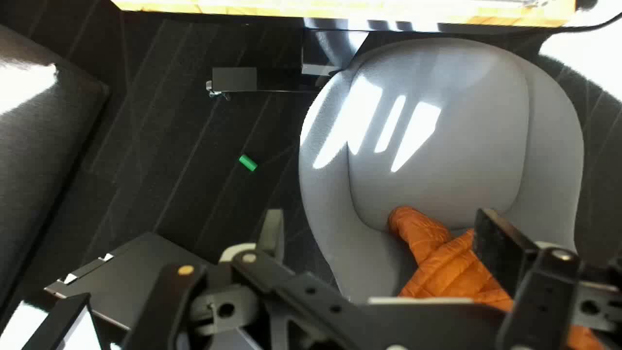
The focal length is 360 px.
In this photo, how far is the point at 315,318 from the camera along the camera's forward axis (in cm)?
8.2

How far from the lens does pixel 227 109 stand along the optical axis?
3.920 ft

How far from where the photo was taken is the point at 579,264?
0.366 ft

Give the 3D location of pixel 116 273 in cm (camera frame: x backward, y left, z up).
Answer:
(-80.8, 44.6, -21.8)

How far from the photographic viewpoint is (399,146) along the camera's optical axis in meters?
0.867

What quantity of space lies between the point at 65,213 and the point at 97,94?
40.9 cm

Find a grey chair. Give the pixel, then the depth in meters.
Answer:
(452,126), 0.867 meters

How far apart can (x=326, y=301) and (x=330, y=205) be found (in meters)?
0.752

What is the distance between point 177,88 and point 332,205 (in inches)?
27.54

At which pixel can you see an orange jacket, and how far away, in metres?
(447, 258), 0.699 metres

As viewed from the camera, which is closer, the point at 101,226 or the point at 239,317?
the point at 239,317

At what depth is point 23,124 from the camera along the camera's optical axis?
862 millimetres

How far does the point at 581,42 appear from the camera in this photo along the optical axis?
1243 millimetres

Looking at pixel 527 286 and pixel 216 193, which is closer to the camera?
pixel 527 286

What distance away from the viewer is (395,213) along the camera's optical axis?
86.9 cm

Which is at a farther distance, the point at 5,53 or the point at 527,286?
the point at 5,53

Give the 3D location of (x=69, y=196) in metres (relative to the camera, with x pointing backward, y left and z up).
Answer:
(-1.174, 0.801, -0.064)

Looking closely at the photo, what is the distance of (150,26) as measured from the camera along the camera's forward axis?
3.805 ft

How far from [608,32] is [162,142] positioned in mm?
1579
